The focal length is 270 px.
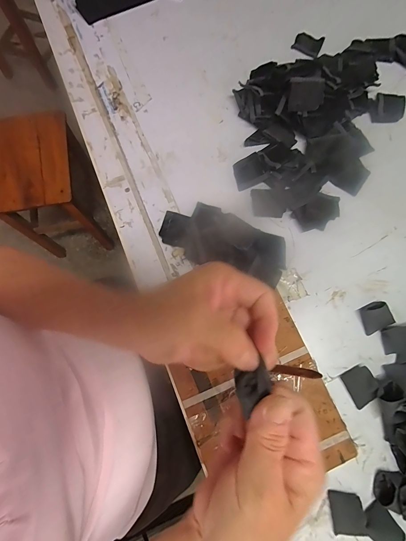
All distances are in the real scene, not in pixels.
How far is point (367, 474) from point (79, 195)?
1.27 meters

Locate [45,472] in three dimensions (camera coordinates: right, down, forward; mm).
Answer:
(-114, 146, 198)

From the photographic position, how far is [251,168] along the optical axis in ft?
1.42

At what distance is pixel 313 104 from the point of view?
430mm

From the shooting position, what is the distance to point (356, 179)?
0.44 m

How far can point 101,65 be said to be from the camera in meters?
0.51

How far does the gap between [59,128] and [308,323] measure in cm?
88.2

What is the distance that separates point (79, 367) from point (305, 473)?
0.23 meters

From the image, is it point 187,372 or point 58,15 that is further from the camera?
point 58,15

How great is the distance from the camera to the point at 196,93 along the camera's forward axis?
0.49 meters

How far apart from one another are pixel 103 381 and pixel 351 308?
34.1 centimetres

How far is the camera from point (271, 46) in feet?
1.73

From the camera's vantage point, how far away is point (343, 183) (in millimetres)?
441

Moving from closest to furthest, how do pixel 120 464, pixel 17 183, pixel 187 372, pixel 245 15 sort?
pixel 120 464 → pixel 187 372 → pixel 245 15 → pixel 17 183

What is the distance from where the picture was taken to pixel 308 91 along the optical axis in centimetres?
42.5

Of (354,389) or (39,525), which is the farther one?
(354,389)

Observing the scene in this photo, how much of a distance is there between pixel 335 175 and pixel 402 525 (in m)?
0.46

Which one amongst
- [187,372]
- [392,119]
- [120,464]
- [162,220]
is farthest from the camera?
[392,119]

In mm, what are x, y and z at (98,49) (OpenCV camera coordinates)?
(-199, -420, 521)

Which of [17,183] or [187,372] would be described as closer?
[187,372]

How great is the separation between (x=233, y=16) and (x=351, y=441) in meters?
0.75

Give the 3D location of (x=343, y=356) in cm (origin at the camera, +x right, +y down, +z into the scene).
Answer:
(19.3, 11.8, 37.7)

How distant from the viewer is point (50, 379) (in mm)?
249
